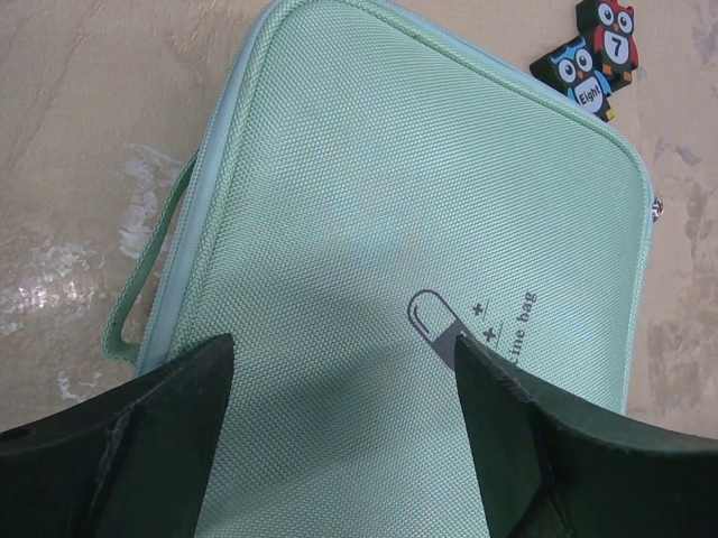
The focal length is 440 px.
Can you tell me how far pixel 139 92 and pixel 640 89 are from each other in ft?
1.331

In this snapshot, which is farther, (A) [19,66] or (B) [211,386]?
(A) [19,66]

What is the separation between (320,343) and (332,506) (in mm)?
57

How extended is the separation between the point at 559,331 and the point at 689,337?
0.291m

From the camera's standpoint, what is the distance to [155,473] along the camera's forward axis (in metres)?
0.092

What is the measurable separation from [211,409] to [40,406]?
12.4cm

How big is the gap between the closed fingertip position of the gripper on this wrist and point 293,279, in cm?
2.8

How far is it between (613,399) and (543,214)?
0.096 m

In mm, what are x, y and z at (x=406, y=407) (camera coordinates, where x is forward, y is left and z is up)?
(164, -15, -51)

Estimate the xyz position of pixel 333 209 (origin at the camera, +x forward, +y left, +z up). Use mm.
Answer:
(157, 12, 23)

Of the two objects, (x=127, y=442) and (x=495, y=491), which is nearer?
(x=127, y=442)

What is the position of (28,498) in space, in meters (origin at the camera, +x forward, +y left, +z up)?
(0.058, 0.045, -0.030)

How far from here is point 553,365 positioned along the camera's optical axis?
194 mm

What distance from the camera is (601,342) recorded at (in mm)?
207

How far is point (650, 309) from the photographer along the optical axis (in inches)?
14.75

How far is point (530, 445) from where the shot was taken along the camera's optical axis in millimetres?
83

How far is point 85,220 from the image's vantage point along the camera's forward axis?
0.206 m

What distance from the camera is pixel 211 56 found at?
0.235 m

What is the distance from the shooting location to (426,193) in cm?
17.3

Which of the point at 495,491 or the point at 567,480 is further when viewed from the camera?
the point at 495,491

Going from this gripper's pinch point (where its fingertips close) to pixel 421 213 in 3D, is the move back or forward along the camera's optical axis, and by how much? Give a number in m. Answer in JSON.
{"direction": "forward", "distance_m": 0.024}

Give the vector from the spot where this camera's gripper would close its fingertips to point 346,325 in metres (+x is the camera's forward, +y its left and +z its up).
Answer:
(0.009, -0.001, 0.005)

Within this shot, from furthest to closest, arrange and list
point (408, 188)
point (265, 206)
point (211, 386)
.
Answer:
point (408, 188) → point (265, 206) → point (211, 386)

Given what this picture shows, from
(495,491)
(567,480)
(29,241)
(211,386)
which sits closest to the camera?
(567,480)

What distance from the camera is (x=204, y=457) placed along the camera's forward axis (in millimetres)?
120

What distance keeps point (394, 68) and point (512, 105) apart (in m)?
0.059

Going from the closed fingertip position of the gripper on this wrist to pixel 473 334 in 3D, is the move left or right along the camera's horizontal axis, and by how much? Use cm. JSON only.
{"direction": "right", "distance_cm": 5.2}
